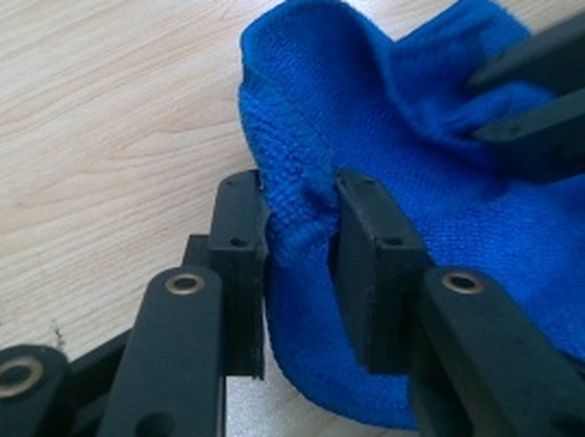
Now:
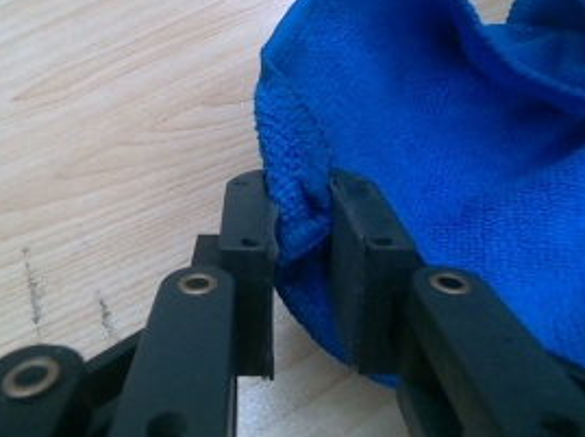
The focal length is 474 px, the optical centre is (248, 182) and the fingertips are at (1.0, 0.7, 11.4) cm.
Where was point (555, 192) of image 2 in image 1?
[485, 218]
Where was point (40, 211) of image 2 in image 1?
[0, 241]
